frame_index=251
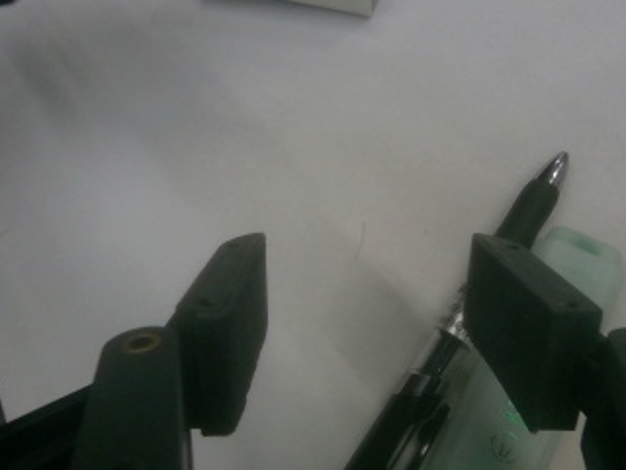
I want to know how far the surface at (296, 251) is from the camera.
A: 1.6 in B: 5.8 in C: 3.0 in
B
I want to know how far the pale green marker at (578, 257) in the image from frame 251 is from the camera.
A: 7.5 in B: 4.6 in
B
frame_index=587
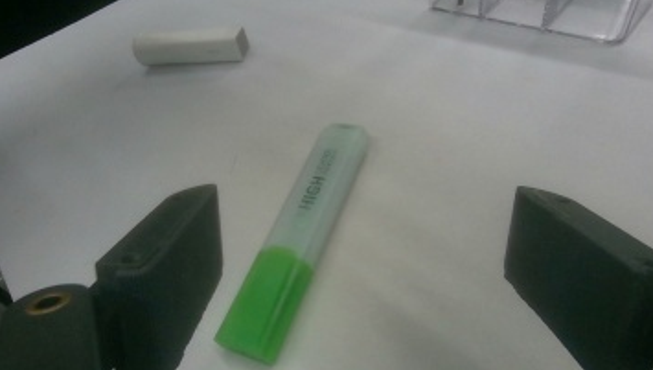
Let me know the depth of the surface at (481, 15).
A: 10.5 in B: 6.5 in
A
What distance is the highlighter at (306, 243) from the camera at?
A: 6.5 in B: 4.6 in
A
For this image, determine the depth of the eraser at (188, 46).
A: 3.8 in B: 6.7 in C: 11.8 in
C
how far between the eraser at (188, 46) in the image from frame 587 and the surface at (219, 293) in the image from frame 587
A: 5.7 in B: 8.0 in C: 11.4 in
B
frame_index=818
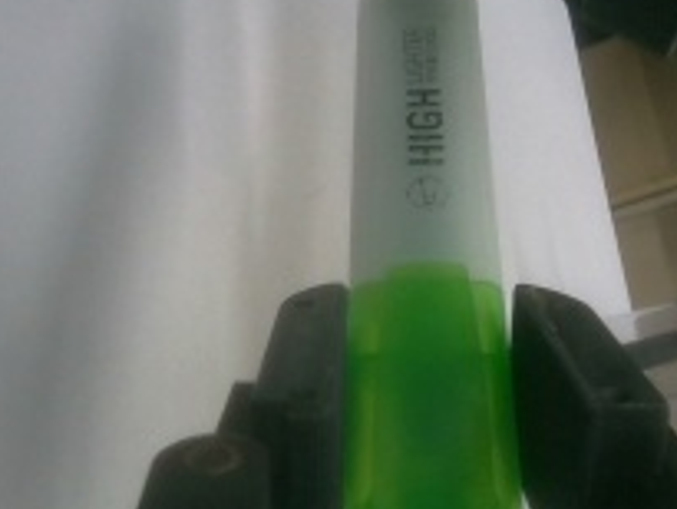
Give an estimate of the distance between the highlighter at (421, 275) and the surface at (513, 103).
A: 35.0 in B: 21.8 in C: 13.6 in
C
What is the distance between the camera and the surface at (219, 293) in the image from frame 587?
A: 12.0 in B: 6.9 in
B
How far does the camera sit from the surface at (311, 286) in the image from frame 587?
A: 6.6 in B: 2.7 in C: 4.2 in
A
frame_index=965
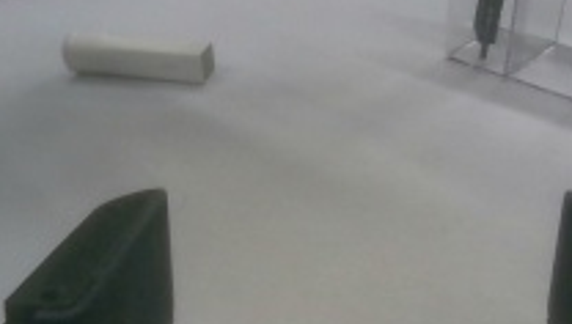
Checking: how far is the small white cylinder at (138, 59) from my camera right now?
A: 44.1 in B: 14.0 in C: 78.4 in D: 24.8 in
B
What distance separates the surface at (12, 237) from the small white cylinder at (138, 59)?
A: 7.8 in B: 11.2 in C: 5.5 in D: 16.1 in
C
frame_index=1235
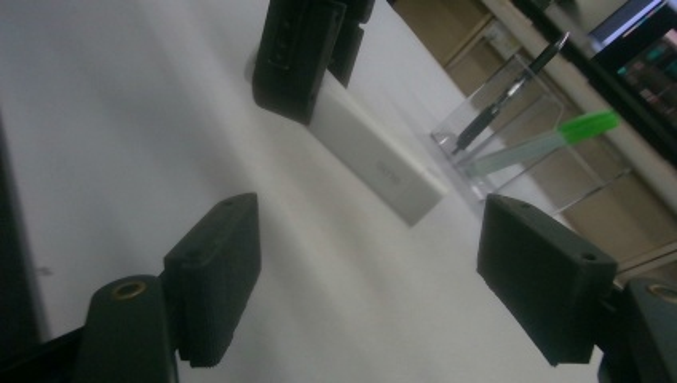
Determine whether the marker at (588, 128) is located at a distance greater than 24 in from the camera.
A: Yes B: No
B
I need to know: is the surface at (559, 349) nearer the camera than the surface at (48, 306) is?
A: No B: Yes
B
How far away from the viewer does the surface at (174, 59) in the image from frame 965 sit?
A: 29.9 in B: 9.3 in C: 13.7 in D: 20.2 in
C
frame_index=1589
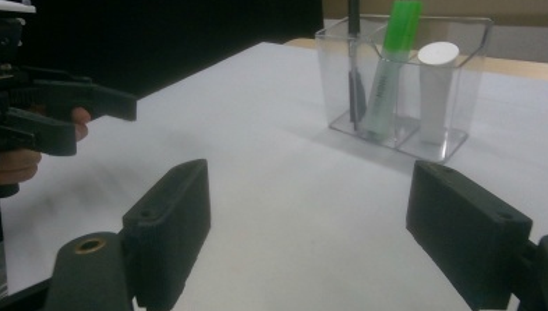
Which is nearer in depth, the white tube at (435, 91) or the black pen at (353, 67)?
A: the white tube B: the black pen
A
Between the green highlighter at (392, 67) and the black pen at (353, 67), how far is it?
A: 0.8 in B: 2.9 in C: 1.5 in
C
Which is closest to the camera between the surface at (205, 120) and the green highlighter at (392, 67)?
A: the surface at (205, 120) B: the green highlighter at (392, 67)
B
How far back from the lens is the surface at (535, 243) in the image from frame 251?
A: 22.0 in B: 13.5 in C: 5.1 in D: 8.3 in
C
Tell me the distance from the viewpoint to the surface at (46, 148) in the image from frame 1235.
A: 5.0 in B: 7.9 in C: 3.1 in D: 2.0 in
A
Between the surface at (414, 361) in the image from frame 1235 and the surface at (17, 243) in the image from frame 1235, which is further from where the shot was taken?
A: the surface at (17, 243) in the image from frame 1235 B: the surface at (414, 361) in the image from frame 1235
B
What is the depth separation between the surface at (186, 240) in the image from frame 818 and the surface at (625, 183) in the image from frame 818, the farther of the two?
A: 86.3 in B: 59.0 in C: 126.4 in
B
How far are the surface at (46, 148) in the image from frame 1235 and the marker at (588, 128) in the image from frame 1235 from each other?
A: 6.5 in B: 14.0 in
B
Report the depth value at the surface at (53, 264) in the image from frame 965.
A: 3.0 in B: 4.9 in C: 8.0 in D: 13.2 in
A
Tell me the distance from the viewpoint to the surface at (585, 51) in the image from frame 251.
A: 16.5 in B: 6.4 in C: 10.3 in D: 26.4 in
B
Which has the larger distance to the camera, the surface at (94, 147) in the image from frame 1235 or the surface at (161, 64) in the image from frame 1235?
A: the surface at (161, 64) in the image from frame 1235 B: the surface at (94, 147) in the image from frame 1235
A
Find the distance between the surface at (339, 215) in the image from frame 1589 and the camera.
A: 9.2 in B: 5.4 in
A
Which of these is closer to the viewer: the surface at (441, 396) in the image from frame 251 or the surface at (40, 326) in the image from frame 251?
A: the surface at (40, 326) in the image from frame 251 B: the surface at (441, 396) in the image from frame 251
B
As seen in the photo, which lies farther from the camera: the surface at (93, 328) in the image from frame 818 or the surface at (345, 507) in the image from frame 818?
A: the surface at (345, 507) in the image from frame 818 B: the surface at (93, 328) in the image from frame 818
B
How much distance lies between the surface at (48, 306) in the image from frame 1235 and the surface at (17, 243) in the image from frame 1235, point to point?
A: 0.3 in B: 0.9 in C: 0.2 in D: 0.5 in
B
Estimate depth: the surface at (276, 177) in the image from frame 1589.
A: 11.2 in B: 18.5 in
A
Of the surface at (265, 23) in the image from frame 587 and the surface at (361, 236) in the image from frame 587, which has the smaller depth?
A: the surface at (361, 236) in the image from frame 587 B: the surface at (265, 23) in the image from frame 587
A
